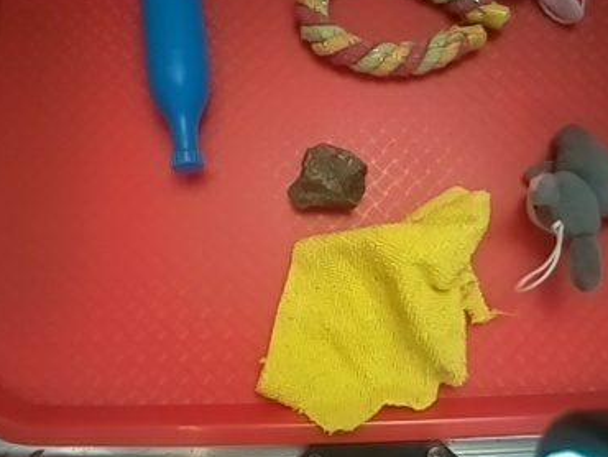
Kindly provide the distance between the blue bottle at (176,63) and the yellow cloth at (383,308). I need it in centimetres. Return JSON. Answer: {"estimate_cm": 16.6}
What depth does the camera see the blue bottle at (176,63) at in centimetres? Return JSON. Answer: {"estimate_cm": 29.0}
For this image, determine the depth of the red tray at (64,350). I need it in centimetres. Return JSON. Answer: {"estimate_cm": 29.1}
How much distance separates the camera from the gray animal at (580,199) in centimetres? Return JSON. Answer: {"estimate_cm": 26.1}
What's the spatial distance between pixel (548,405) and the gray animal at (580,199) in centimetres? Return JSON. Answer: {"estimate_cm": 11.0}
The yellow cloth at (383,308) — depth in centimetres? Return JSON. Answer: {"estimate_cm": 27.3}
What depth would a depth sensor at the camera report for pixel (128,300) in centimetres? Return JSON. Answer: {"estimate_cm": 29.4}
